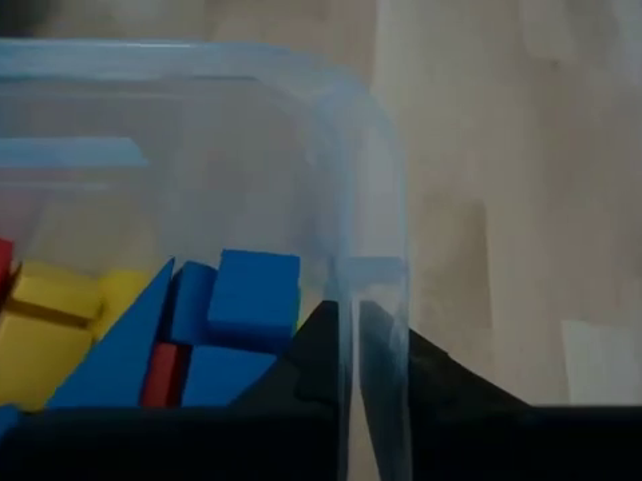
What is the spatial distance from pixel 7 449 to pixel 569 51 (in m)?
0.459

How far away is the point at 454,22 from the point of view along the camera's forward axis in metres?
0.386

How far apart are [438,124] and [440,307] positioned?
14.5 centimetres

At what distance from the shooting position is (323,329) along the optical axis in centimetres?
8.6

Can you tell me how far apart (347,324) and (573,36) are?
42.2cm

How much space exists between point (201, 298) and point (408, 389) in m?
0.095

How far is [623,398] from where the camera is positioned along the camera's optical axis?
0.240 meters

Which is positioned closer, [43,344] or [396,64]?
[43,344]

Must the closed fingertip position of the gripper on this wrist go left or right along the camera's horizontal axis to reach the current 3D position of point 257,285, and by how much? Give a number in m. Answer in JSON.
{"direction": "left", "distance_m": 0.029}

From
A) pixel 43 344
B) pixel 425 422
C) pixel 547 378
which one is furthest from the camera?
pixel 547 378

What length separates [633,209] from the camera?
11.93 inches

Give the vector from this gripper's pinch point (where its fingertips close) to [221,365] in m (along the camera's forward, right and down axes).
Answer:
(0.020, -0.039, 0.018)

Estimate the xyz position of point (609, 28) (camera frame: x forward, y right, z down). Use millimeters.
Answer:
(396, 263, -193)

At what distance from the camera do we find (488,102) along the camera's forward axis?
0.342 meters

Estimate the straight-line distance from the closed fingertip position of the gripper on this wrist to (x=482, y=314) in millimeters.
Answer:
172

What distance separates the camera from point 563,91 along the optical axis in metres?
0.354

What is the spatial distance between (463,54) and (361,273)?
1.109 feet

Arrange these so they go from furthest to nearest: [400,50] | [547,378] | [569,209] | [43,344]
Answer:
[400,50]
[569,209]
[547,378]
[43,344]

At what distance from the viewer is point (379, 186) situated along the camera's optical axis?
4.00 inches

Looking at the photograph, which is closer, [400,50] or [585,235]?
[585,235]

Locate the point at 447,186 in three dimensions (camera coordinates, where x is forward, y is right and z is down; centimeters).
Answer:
(29.9, 8.7, -3.7)

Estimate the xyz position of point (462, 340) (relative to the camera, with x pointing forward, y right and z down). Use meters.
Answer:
(0.248, 0.081, 0.057)

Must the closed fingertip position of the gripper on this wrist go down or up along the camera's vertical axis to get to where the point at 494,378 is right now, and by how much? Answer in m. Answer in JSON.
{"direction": "down", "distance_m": 0.057}

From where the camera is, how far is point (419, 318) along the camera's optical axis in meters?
0.252

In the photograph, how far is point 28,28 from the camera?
33.7 centimetres

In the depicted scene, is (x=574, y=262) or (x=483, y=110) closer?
(x=574, y=262)

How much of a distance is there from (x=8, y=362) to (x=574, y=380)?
27.1cm
